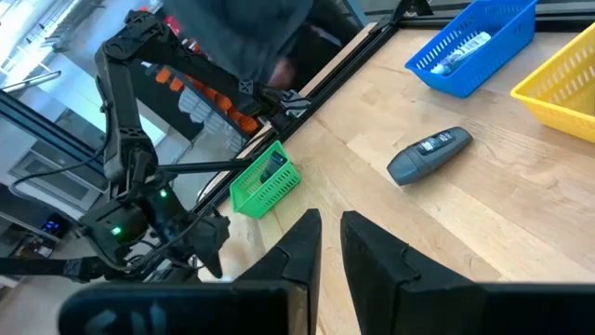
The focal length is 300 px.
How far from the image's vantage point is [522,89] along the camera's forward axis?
0.319m

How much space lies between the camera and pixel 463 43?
498 millimetres

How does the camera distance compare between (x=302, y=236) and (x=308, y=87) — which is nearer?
(x=302, y=236)

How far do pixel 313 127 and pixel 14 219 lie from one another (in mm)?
5351

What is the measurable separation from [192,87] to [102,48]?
2.238 metres

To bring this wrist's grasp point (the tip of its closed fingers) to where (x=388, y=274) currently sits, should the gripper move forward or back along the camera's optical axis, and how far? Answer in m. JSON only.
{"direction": "back", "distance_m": 0.047}

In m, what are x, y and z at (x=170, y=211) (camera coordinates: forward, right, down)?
(0.453, -0.195, 0.064)

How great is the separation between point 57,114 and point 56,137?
469.6 centimetres

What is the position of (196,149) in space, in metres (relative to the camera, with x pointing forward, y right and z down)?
(4.317, -1.478, -0.291)

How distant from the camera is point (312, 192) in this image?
54.9cm

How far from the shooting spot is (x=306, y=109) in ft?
2.467

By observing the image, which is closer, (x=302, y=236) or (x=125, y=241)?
(x=302, y=236)

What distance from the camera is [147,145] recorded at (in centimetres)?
45.4

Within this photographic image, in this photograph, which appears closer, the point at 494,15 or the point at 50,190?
the point at 494,15

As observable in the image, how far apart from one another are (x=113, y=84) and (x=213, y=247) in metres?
0.291

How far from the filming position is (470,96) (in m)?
0.436

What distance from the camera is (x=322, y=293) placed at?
39.4 centimetres

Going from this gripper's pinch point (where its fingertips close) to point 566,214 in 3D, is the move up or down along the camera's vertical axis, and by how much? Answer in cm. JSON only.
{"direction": "down", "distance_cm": 2.2}

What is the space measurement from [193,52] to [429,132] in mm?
468

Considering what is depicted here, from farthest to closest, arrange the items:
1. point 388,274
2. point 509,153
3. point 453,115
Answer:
point 453,115
point 509,153
point 388,274

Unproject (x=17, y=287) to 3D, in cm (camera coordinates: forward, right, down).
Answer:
(346.7, -327.9, 136.3)

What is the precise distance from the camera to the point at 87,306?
35 mm

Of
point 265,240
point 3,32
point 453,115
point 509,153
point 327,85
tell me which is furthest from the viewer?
point 3,32

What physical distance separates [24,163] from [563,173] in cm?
566.9

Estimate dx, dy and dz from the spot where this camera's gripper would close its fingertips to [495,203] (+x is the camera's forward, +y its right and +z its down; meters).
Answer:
(0.209, 0.198, 0.017)

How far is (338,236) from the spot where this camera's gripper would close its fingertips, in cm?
34.3

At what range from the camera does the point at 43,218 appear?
440.2cm
